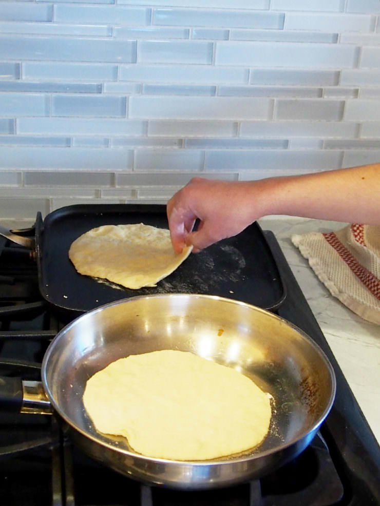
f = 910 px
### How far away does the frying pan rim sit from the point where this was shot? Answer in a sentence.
That's 775 mm.

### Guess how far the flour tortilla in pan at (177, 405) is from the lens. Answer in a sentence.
Its depth is about 895 mm.

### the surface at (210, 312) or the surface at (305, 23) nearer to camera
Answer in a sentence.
The surface at (210, 312) is closest.

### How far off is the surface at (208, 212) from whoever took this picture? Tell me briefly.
Estimated at 1031 mm.

